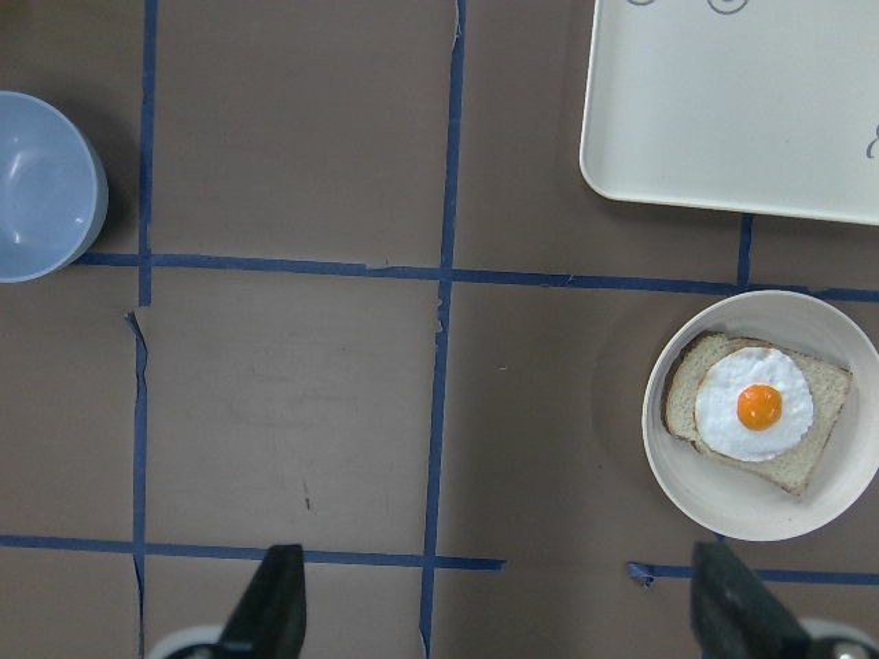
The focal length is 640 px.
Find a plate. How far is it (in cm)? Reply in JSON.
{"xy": [736, 504], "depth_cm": 52.0}
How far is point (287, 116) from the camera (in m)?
0.503
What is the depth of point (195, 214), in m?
0.508
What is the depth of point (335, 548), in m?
0.529
